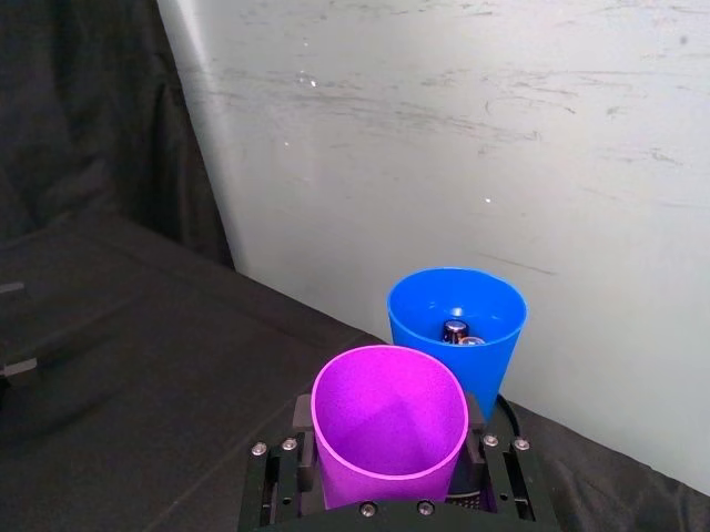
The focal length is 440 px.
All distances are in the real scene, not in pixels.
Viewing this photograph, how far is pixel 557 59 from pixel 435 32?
0.524ft

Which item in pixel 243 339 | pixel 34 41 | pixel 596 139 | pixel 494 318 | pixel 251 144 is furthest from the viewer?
pixel 251 144

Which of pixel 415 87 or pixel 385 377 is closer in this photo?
pixel 385 377

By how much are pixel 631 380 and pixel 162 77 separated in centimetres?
92.8

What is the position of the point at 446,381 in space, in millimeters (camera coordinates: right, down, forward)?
(28, 35, 134)

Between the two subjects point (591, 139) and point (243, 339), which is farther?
point (591, 139)

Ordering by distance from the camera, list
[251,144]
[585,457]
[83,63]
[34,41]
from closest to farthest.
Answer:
[585,457]
[34,41]
[83,63]
[251,144]

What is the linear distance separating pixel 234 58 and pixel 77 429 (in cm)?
69.0

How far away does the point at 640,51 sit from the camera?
17.43 inches

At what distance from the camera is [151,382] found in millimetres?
409

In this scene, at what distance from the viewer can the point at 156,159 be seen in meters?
0.842

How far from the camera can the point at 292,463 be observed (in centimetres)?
12.6

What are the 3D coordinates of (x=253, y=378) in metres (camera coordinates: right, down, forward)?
(-0.094, 0.105, 0.408)

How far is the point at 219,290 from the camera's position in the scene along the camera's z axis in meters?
0.537

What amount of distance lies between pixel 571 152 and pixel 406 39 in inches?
10.46

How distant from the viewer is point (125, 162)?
31.25 inches

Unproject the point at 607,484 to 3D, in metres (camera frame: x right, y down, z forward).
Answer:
(0.177, 0.153, 0.302)

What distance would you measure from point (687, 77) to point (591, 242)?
0.672 feet

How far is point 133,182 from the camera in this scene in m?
0.813

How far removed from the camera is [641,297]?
1.809 feet

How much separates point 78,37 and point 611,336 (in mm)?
922

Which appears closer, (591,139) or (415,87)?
(591,139)

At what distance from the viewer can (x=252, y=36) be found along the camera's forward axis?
0.760 metres
